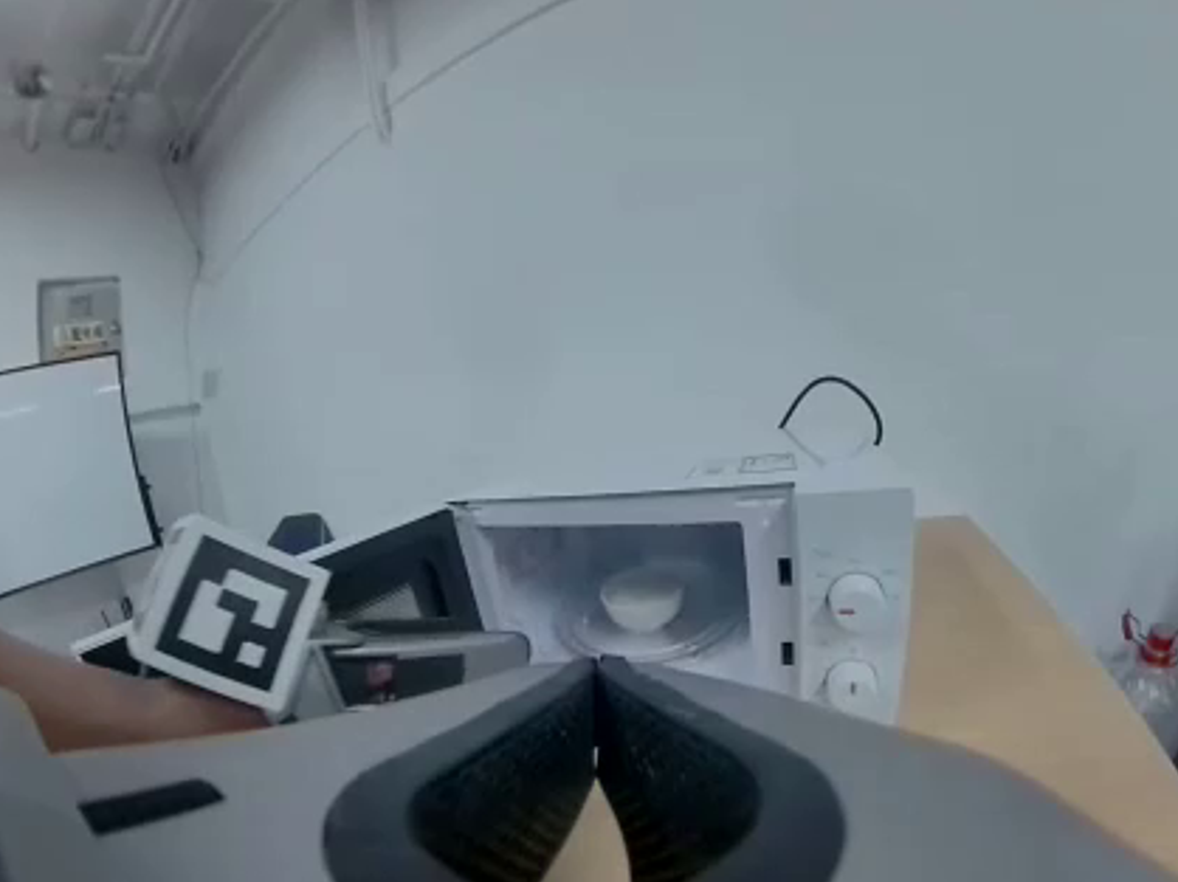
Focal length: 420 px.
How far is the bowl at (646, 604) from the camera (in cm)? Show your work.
Physical size ≈ 8.8 cm
Edges: (608, 612), (683, 587)
Size in pixels = sqrt((683 - 608)^2 + (612 - 587)^2) = 79 px
Distance = focal length * physical size / size in pixels = 420 * 8.8 / 79 = 46.8 cm
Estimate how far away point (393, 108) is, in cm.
101.3
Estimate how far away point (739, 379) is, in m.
0.810
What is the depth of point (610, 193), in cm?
83.4
